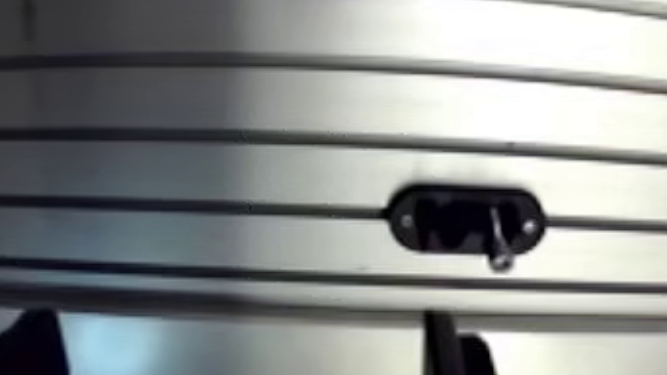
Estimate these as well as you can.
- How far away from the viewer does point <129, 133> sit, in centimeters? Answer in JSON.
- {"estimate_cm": 48.1}
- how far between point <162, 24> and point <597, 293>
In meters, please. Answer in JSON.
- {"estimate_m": 0.351}
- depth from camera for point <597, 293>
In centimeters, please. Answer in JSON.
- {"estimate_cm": 51.3}
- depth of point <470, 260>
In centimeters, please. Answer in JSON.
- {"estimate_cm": 50.0}
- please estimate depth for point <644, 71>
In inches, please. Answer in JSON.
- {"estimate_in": 17.6}
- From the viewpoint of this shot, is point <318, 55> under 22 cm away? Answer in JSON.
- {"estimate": false}
